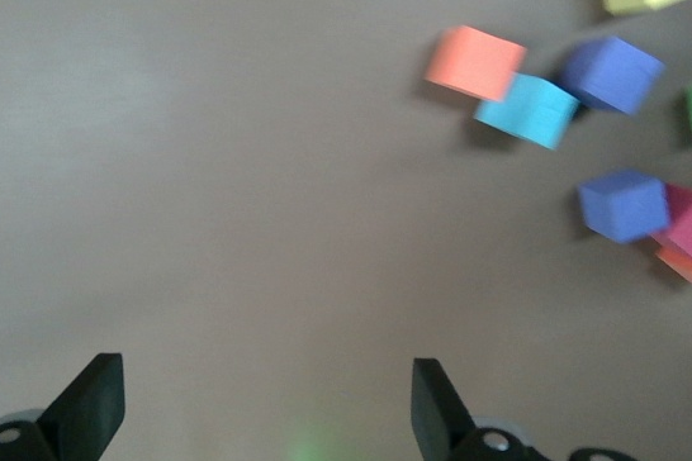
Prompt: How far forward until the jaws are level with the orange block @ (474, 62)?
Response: Around 352 mm

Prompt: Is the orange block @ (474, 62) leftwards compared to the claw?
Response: No

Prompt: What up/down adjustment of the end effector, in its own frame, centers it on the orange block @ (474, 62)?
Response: Up by 170 mm

